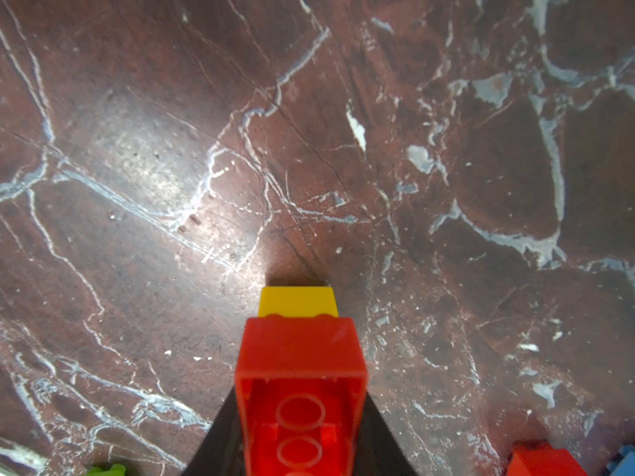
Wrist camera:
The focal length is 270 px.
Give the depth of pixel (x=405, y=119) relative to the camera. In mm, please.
103 millimetres

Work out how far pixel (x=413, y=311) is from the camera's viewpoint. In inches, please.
5.4 inches

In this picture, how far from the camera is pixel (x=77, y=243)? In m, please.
0.110 metres

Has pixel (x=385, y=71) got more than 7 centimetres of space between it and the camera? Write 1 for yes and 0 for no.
1

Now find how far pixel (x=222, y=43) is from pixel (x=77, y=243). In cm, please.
10.0 centimetres

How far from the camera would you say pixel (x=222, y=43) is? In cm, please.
8.8 centimetres

